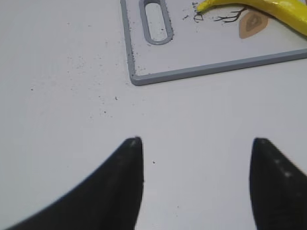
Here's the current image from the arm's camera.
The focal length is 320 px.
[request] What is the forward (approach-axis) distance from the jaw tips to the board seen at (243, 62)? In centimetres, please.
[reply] Around 30.6 centimetres forward.
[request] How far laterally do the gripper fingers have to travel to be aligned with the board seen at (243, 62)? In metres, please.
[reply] Around 0.065 metres to the right.
